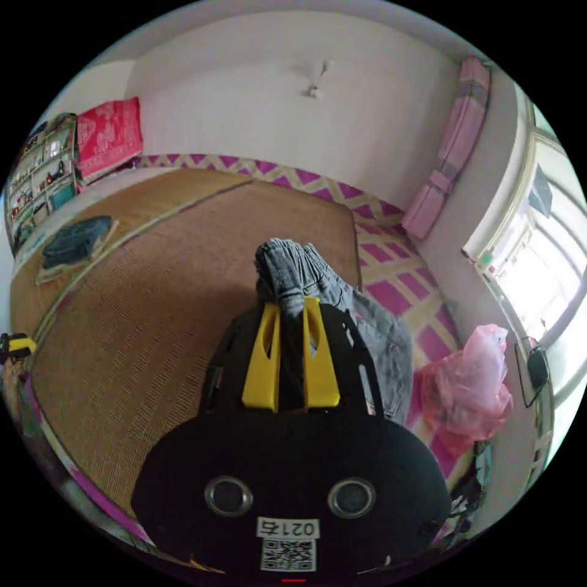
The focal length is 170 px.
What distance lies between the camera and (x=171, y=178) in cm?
128.6

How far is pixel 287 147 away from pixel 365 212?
1.17 m

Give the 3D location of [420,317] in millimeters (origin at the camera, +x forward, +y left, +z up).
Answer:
(806, -691, -108)

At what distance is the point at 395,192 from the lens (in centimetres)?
154.2

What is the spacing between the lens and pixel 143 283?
515 millimetres

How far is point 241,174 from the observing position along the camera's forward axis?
5.539 feet

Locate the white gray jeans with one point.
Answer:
(293,272)

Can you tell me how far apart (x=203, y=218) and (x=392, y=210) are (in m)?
1.93

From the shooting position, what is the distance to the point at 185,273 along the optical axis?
1.981ft

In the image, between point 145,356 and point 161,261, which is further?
point 161,261

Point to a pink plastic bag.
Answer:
(468,382)

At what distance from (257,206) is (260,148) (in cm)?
111.8

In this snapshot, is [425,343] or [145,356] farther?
[425,343]

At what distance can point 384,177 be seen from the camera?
1.47 meters

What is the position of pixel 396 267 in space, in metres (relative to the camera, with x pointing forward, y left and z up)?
(1.097, -0.714, 0.216)

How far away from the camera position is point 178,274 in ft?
1.93

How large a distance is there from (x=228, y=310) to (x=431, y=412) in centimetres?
85.7

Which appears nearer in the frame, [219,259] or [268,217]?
[219,259]

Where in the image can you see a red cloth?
(110, 137)

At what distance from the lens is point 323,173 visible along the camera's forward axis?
1.61m
